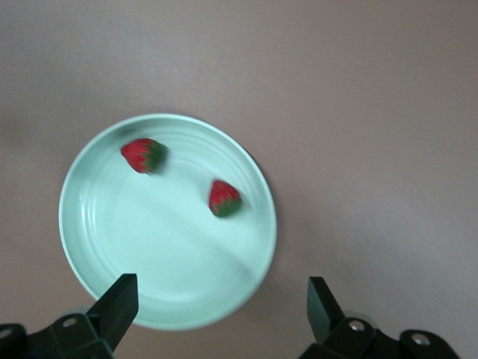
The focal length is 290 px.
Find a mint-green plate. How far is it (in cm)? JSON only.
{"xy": [104, 224], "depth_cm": 28.5}
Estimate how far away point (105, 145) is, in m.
0.261
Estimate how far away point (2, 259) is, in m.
0.301
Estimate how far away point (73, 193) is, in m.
0.267
